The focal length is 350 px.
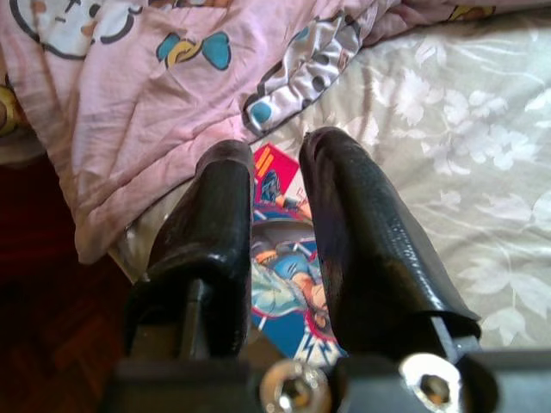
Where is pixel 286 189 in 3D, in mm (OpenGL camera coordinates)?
(12, 13, -353)

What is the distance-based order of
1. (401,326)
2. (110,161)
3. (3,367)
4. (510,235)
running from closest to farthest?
(401,326)
(510,235)
(110,161)
(3,367)

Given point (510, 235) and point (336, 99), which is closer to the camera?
point (510, 235)

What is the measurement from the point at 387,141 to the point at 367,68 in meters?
0.140

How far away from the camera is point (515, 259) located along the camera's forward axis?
29.3 cm

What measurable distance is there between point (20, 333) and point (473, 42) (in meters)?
1.065

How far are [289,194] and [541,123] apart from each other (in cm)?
29.5

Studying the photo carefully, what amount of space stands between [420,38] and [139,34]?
408 millimetres

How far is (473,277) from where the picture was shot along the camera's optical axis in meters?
0.289

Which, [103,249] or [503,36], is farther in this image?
[503,36]

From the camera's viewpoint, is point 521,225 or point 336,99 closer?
point 521,225

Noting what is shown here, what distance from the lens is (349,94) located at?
443mm

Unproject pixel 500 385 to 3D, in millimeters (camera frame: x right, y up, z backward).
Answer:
(34, -28, -52)

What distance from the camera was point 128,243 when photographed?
39.1 centimetres

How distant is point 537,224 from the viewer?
0.310 m

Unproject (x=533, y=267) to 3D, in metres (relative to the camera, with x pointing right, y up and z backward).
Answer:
(0.219, -0.055, -0.288)

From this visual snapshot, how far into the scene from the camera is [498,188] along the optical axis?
33.8cm

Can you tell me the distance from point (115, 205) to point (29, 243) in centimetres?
58.7

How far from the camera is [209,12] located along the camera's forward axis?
0.534 meters

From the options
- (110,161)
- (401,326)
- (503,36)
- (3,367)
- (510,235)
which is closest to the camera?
(401,326)

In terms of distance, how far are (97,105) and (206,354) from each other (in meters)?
0.445

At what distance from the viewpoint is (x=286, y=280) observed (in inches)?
11.63

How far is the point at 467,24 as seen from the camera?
503 mm
